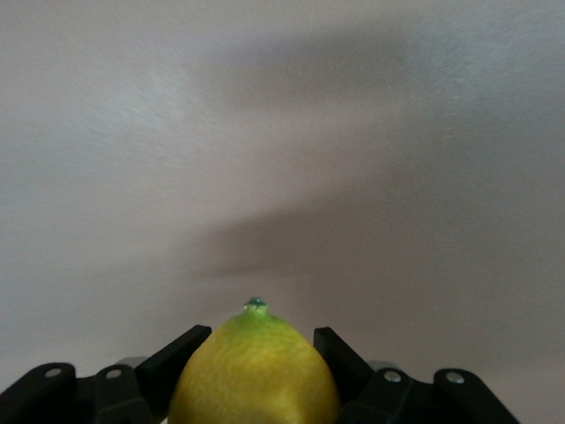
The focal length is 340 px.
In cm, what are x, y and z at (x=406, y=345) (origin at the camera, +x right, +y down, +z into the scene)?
(8.3, 8.9, 23.2)

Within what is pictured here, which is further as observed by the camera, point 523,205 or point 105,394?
point 523,205

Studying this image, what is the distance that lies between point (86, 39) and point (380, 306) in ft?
0.726

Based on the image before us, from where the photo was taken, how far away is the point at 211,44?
0.168 metres

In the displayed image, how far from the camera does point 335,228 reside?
20.2 centimetres

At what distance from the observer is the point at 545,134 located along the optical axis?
19.0cm

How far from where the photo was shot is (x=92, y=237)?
19.8 cm

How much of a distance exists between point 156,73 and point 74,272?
4.99 inches

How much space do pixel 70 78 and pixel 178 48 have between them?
5.7 cm

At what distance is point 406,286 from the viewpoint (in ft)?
0.712

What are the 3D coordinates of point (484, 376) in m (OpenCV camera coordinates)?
(0.144, 0.116, 0.245)

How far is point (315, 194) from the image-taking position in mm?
195

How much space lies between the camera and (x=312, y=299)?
216 mm

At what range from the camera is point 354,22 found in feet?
0.551

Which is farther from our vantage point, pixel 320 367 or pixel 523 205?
pixel 523 205

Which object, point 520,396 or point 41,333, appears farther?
point 520,396

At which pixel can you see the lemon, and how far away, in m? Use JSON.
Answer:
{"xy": [254, 371], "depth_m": 0.103}

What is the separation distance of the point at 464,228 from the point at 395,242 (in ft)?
0.142
